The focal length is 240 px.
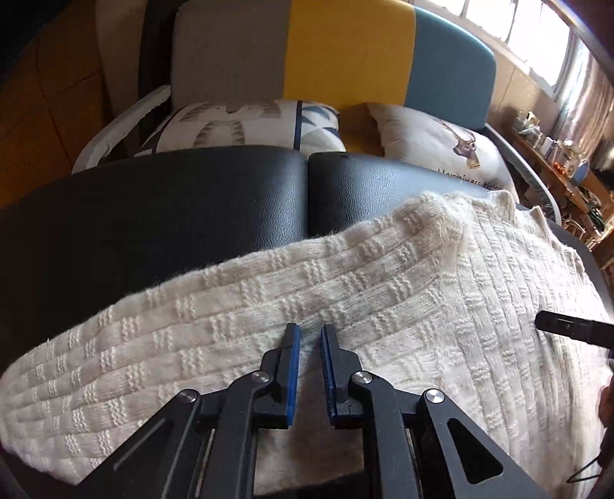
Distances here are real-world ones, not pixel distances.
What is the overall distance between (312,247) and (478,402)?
0.146 m

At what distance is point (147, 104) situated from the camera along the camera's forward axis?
1.395ft

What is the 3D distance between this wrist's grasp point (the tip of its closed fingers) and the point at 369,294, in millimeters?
42

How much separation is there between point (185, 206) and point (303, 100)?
1.993 ft

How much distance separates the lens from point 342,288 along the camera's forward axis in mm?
134

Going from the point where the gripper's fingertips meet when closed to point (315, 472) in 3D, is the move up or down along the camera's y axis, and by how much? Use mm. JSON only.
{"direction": "down", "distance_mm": 65}

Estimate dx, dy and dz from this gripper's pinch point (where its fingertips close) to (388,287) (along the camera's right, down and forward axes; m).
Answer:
(0.049, -0.023, 0.005)

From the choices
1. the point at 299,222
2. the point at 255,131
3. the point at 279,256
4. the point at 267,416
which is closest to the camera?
the point at 267,416

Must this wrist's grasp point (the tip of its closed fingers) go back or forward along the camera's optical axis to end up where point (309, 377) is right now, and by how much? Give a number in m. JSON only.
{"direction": "back", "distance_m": 0.023}

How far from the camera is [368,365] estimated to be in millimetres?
110

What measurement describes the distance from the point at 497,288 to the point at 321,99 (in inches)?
27.09

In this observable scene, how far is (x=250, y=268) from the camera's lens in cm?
13.1

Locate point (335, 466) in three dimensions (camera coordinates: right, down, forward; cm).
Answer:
(1.4, 9.9, 8.6)

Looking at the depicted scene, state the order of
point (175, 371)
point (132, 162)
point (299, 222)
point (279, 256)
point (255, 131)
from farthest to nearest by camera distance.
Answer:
point (255, 131), point (132, 162), point (299, 222), point (279, 256), point (175, 371)

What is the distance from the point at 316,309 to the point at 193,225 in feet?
0.396

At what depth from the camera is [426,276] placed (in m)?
0.140

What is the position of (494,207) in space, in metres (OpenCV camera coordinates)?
(0.214, -0.070, 0.200)

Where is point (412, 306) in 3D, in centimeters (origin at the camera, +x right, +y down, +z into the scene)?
(6.3, 2.3, 13.0)

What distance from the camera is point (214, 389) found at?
0.095 meters

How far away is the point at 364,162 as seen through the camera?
23.5 cm

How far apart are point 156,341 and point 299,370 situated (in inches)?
3.06

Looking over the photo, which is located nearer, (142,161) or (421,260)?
(421,260)

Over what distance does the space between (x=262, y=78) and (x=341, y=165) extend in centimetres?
56.1

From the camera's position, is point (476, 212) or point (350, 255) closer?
point (350, 255)

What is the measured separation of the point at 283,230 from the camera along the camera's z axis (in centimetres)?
17.7

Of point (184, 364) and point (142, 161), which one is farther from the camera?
point (142, 161)

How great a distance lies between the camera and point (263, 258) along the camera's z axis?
0.443 ft
